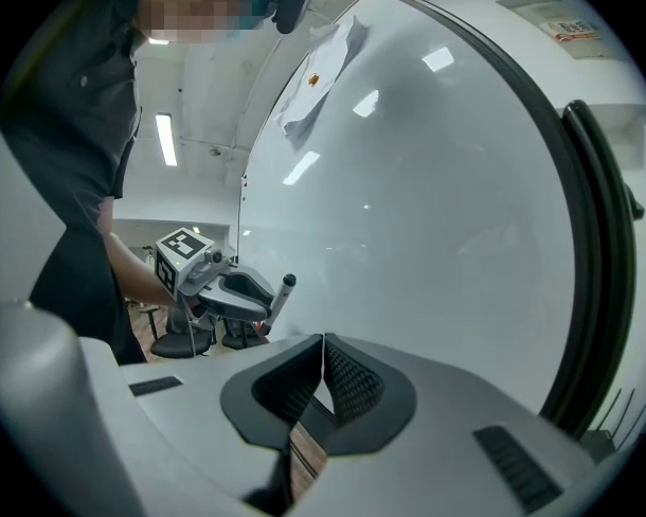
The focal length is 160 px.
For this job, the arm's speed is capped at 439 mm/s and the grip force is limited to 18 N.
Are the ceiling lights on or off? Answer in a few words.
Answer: They are on.
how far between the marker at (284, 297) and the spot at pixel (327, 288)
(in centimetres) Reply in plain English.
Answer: 5.7 centimetres or so.
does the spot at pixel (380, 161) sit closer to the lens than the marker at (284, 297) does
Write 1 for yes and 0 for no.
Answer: 1
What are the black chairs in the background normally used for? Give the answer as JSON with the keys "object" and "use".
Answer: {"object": "chair", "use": "sitting on"}
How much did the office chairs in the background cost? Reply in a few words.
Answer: Can't tell from the photo.
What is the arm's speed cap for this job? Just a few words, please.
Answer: 439 mm/s
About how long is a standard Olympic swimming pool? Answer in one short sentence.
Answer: A standard Olympic swimming pool is 50 metres long.
